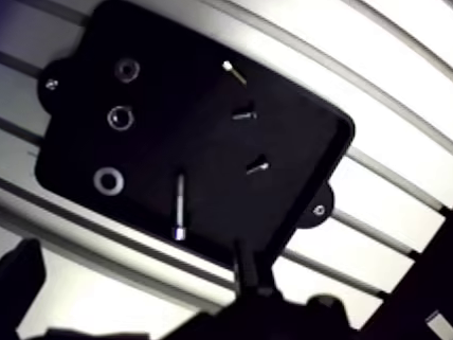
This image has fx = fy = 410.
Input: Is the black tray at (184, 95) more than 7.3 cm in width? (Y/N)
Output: Y
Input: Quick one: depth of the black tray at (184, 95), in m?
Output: 0.277 m
